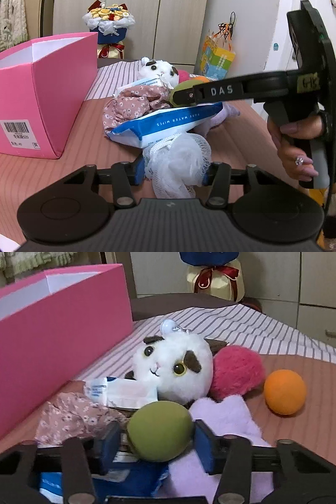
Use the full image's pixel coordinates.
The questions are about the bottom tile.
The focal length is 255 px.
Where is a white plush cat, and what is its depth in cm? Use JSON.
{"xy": [174, 367], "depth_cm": 20.0}
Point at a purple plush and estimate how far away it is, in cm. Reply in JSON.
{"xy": [224, 418], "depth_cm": 17.3}
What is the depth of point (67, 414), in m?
0.185
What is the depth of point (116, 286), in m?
0.339
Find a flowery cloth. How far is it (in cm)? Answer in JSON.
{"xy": [74, 418], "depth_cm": 18.2}
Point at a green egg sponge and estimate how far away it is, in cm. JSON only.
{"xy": [160, 432], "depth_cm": 13.2}
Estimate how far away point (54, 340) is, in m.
0.268
